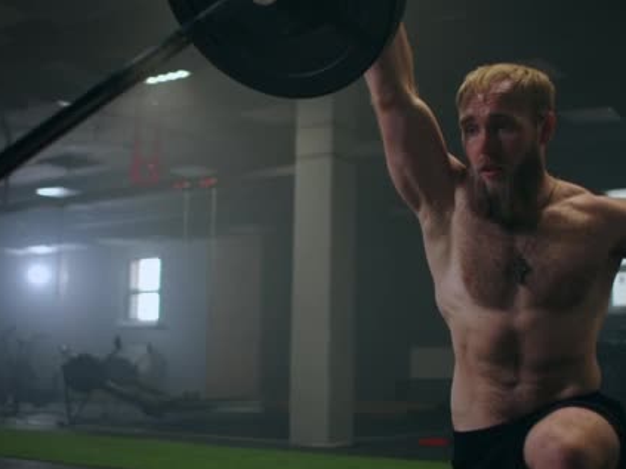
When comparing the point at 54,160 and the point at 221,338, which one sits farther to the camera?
the point at 221,338

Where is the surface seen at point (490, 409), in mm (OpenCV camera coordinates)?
(316, 311, 1454)

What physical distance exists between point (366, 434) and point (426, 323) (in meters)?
5.54

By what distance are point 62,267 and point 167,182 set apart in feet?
27.9

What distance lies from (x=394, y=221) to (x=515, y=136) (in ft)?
38.5

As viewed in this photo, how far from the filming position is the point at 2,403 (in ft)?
37.5

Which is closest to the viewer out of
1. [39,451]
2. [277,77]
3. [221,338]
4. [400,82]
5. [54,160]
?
[277,77]

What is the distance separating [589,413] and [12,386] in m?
11.6

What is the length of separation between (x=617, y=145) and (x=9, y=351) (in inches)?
417

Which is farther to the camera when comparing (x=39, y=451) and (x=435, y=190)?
(x=39, y=451)

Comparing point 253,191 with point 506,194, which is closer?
point 506,194

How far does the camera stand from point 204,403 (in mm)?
9579

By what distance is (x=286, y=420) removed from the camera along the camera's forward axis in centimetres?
880

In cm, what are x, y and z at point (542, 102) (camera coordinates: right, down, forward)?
(41, -24, 146)

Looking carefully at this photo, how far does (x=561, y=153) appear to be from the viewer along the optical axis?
9680 millimetres

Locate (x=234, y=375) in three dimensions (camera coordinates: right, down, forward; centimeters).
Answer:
(-123, 221, 1288)

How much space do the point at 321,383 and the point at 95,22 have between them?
10.4 ft

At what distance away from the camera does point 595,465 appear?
1.20 metres

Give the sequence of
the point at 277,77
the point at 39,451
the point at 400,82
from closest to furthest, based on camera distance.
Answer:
the point at 277,77 → the point at 400,82 → the point at 39,451

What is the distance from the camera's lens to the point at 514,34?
609cm

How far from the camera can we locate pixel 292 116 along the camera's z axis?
8458 mm

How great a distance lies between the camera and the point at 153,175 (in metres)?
8.91

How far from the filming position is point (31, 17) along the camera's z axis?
615 cm
